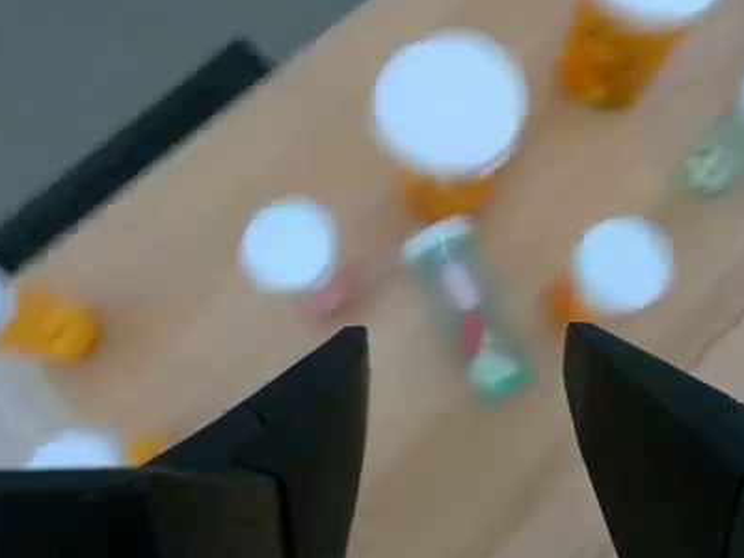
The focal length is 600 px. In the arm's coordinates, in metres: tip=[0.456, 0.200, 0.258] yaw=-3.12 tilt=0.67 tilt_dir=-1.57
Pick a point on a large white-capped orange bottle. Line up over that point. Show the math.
Large white-capped orange bottle: at (451, 112)
Going straight down, the gripper lands at: (435, 399)
Gap right in the image ≈ 0.003 m
Gap up in the image ≈ 0.074 m
Image right, in the arm's axes = (cos(yaw), sin(yaw)) = (cos(-3.12), sin(-3.12)) = (-1.000, -0.022)
Image up, in the arm's axes = (-sin(yaw), cos(yaw)) = (0.022, -1.000)
Move = gap right × image right + gap up × image up = 0.003 × (-1.000, -0.022) + 0.074 × (0.022, -1.000) = (-0.001, -0.074) m
Target = tip + move = (0.456, 0.200) + (-0.001, -0.074) = (0.455, 0.126) m
Distance to move = √((-0.001)² + (-0.074)²) = 0.074 m
Already lined up (within 0.02 m)? 0.074 ≥ 0.02, so no
